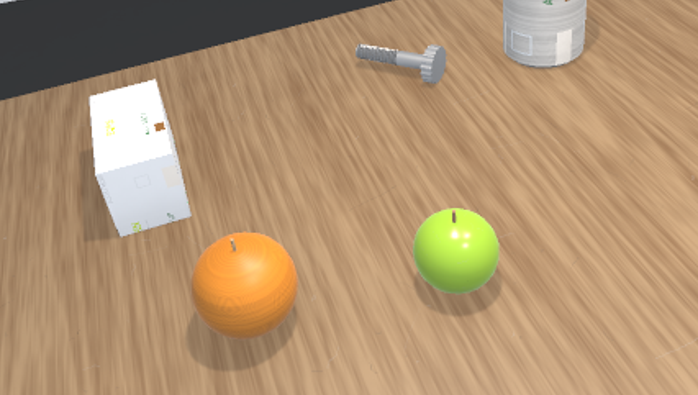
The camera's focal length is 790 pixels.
Camera-to-surface at (x=72, y=25) range? A rough figure will do. Don't use digits.
two hundred sixty-three centimetres

Am I right that the bolt at (x=428, y=61) is closer to the camera than the box at (x=136, y=159), or not? (Y/N)
N

Depth difference? the surface at (x=72, y=159) vs. the surface at (x=602, y=204). A rough figure will do. Don't use digits.
thirteen centimetres

For the surface at (x=443, y=251) and the surface at (x=321, y=151), whose distance to the camera is larger?
the surface at (x=321, y=151)

Tell me the distance between the bolt at (x=428, y=61) and the box at (x=136, y=159). A rough figure will do. Don't use digits.
thirty centimetres

What distance is the surface at (x=505, y=18) from the camera at? A rough figure will do. Don't use digits.
seventy-eight centimetres

Say the depth of the surface at (x=492, y=12). A rough figure will do. Don't use digits.
eighty-nine centimetres

